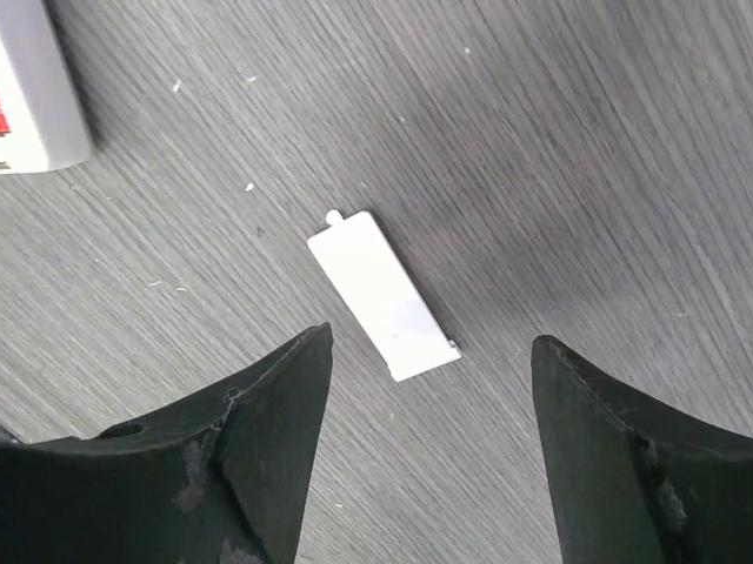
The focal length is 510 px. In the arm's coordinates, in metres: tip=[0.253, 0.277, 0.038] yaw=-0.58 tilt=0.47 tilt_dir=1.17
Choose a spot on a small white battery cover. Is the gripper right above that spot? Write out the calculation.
Small white battery cover: at (385, 294)
Spot straight below the gripper: (437, 302)
Gap right in the picture ~ -0.017 m
Gap up in the picture ~ 0.003 m
Picture right, in the arm's axes = (cos(yaw), sin(yaw)) = (cos(-0.58), sin(-0.58)) = (0.836, -0.548)
Picture up, in the arm's axes = (-sin(yaw), cos(yaw)) = (0.548, 0.836)
Move = gap right * picture right + gap up * picture up = -0.017 * (0.836, -0.548) + 0.003 * (0.548, 0.836) = (-0.013, 0.012) m
Goal = tip + move = (0.253, 0.277) + (-0.013, 0.012) = (0.240, 0.289) m
Distance to move = sqrt((-0.013)**2 + 0.012**2) = 0.018 m
Lined up (within 0.02 m)? 0.018 < 0.02, so yes
